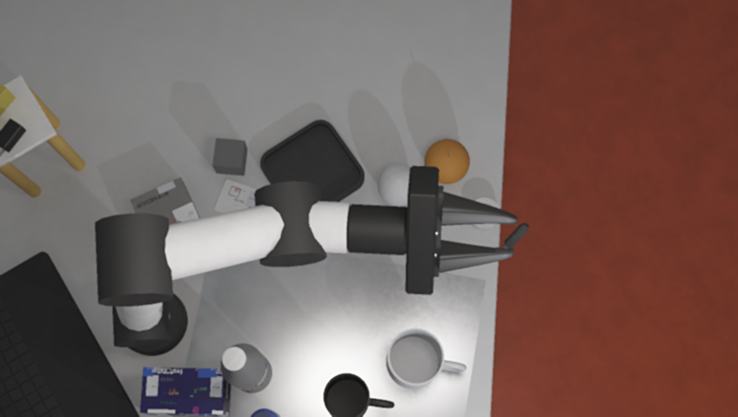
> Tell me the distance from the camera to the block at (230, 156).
5.0 ft.
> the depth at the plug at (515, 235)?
3.8 ft.
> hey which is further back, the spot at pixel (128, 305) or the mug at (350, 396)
The mug at (350, 396).
